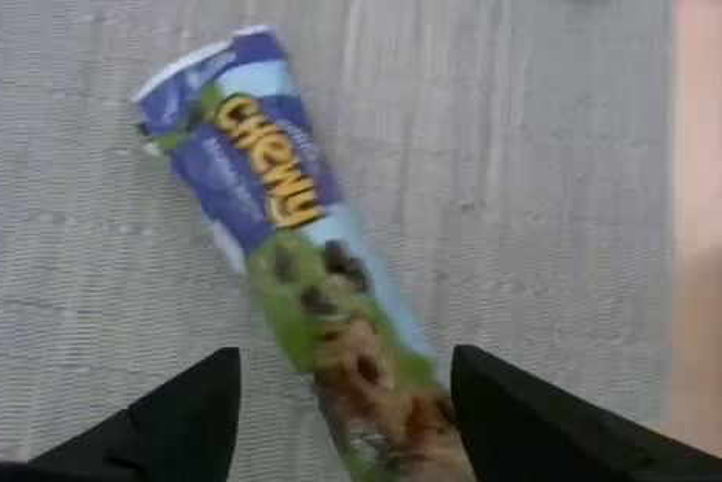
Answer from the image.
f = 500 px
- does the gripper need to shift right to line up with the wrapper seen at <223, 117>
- No.
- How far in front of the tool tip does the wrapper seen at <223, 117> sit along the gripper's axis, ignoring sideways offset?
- 2.5 cm.
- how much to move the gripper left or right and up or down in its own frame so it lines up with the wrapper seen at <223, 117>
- 2.9 cm left, 5.2 cm up.
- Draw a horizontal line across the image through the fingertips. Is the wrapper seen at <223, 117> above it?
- Yes.
